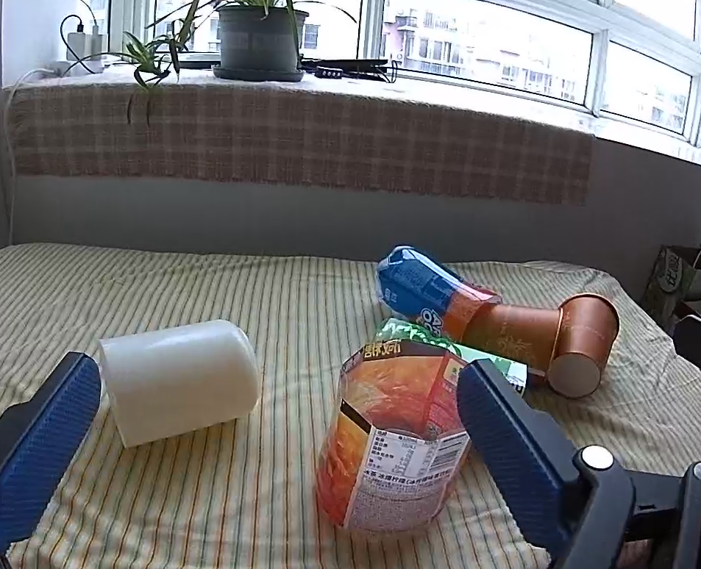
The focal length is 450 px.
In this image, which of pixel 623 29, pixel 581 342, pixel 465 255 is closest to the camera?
pixel 581 342

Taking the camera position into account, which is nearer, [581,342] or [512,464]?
[512,464]

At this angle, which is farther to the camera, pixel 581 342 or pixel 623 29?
pixel 623 29

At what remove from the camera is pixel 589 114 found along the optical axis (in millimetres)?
1449

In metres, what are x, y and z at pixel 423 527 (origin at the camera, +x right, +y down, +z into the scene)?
(0.051, 0.152, 0.253)

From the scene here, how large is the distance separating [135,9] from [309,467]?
1277 mm

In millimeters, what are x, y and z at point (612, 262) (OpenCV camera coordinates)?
(529, -28, 802)

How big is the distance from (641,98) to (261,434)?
195.7cm

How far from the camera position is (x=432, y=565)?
9.01 inches

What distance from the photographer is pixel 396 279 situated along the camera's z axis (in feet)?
1.446

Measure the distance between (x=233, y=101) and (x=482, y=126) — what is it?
1.177 ft

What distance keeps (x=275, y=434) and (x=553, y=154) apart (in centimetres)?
60.8

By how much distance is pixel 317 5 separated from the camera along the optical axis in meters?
1.165

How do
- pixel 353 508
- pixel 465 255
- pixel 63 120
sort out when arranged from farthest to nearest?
pixel 465 255, pixel 63 120, pixel 353 508

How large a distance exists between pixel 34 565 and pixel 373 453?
0.196m

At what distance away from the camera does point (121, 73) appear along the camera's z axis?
0.585 m

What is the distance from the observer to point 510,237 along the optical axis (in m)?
0.715

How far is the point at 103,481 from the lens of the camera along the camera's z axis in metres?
0.236

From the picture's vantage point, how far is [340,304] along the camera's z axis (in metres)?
0.471

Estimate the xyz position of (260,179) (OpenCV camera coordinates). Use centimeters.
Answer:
(-12.2, -14.4, 59.8)

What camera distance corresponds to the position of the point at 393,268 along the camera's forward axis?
1.457 feet

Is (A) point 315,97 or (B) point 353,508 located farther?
(A) point 315,97

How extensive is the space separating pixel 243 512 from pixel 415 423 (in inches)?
4.73
